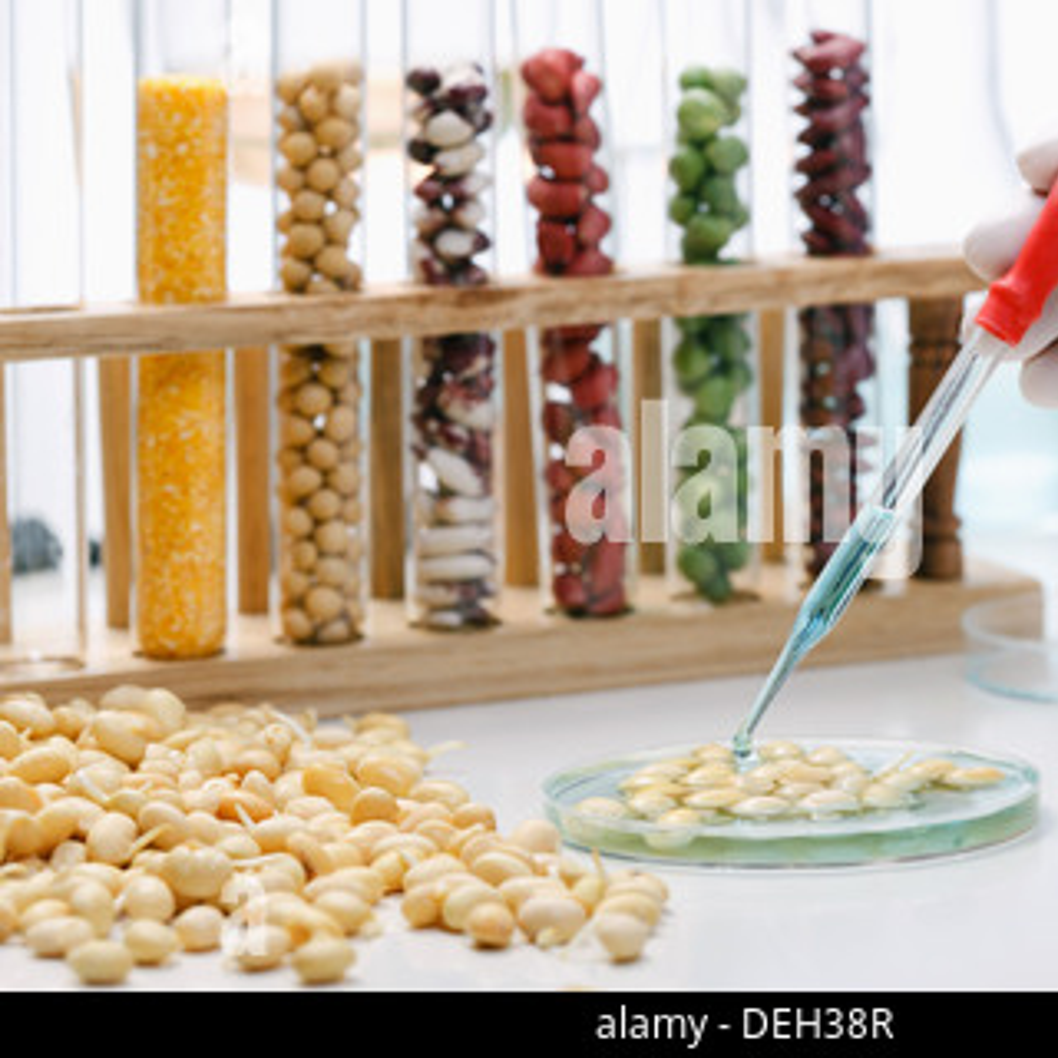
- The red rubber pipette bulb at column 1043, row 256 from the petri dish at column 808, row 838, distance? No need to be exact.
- 13 cm.
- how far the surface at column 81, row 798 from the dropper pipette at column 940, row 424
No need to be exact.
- 19 cm.
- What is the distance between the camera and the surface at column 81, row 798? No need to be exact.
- 68 cm.
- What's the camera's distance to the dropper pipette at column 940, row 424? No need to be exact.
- 73 cm.
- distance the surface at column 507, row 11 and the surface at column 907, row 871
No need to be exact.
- 24 cm.
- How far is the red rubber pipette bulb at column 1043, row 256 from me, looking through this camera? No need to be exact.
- 72 cm.
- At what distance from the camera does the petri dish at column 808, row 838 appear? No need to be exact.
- 68 cm.
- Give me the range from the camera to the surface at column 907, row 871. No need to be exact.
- 68 cm.
